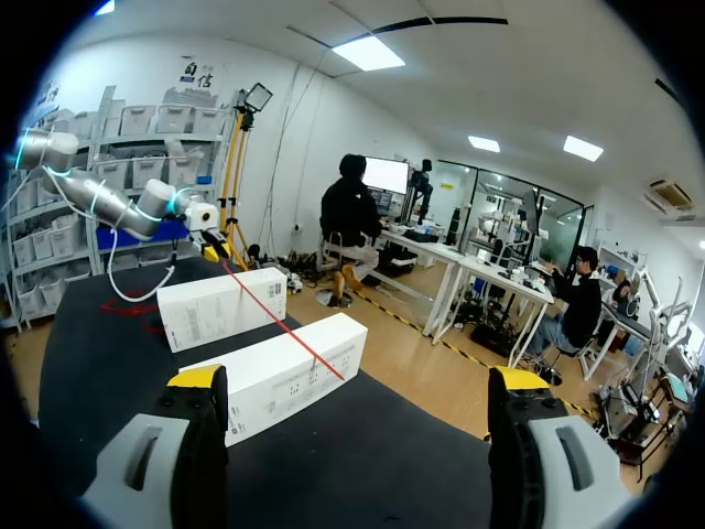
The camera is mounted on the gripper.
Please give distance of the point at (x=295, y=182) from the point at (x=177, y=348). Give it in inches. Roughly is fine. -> 110 inches
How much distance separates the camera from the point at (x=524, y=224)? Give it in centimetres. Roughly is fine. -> 220 centimetres
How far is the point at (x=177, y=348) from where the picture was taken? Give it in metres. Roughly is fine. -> 0.32 metres
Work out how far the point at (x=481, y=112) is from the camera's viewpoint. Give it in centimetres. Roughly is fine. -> 247 centimetres
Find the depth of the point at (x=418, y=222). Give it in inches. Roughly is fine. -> 129 inches
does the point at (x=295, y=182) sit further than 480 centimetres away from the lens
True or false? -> False
